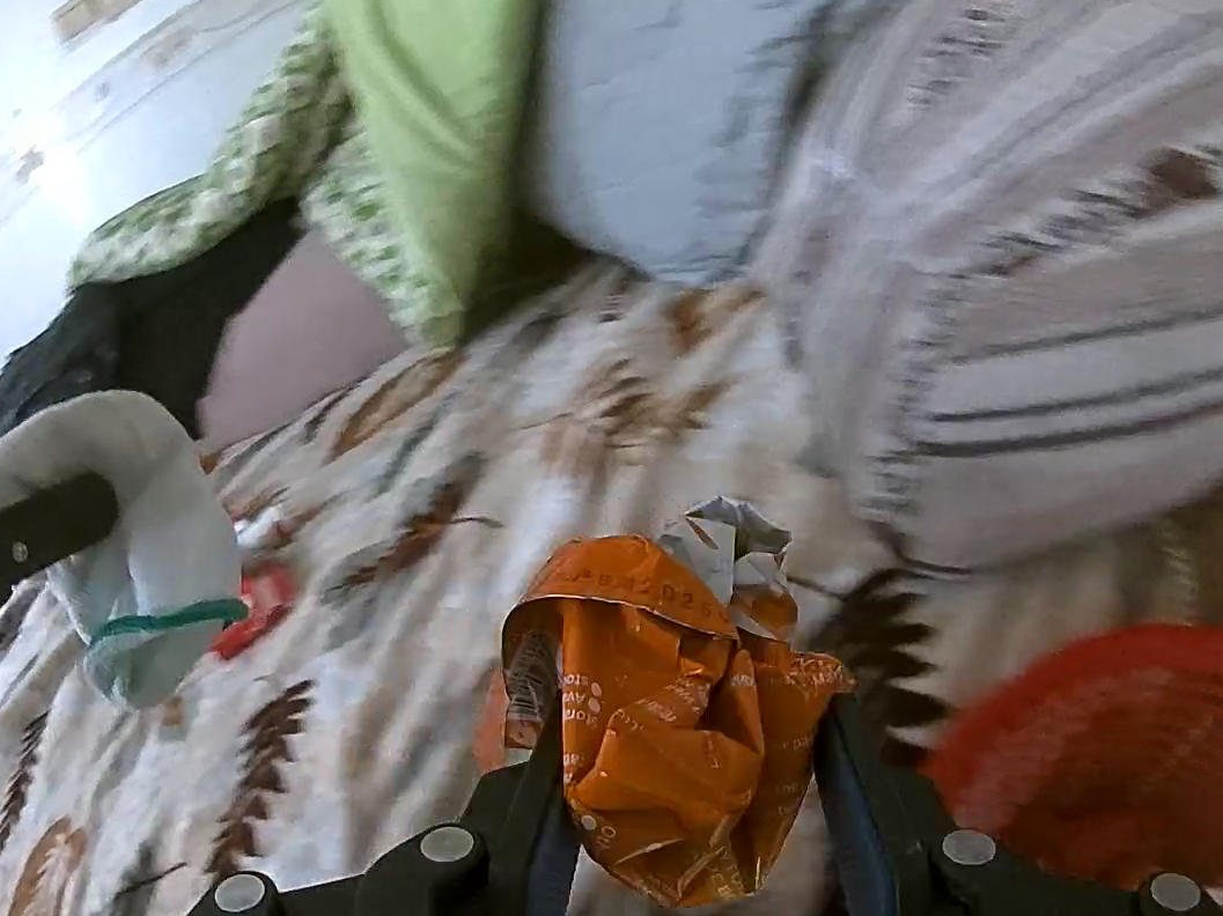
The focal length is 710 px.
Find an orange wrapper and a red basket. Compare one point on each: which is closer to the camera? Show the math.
Orange wrapper: pixel (684, 713), depth ≈ 10.0 cm
Red basket: pixel (1205, 754), depth ≈ 24.7 cm
Comparison: 10.0 < 24.7
Answer: orange wrapper
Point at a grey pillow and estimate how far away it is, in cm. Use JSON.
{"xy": [697, 13], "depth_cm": 44.5}
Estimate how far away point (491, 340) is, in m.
0.670
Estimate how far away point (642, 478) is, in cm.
41.1
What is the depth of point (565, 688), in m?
0.103
